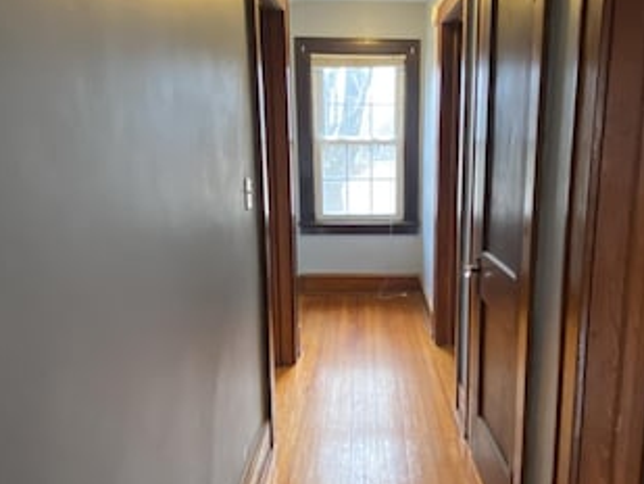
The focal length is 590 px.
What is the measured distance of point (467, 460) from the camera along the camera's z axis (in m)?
2.47

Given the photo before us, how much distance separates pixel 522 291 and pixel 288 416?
64.0 inches

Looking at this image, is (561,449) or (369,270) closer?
(561,449)

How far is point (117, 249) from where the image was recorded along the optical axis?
109 cm

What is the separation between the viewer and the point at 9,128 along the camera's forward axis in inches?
30.5

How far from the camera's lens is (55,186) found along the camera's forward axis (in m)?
0.88

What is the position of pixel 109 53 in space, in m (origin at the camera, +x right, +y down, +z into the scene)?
(-0.36, -0.33, 1.06)

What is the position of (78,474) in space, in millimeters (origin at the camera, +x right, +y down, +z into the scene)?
(-362, 352, 957)

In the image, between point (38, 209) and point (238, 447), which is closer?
point (38, 209)

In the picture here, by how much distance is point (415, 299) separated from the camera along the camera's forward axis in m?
4.73

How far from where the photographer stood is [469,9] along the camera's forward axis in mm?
2463

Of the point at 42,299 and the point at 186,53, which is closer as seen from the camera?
the point at 42,299

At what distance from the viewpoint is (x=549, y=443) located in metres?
1.47

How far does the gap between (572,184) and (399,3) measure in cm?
357

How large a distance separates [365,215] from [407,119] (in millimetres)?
854

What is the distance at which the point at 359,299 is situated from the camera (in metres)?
4.80

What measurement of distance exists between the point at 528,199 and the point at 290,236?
1916mm

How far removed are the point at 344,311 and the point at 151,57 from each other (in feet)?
11.3

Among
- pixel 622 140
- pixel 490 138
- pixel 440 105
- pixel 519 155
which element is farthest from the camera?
pixel 440 105

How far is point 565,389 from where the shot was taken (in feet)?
4.32

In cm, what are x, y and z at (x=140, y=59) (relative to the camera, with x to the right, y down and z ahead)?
(-35, -36, 120)

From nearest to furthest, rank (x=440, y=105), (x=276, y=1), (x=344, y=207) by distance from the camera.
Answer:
1. (x=276, y=1)
2. (x=440, y=105)
3. (x=344, y=207)

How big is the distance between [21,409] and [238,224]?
1.31 metres
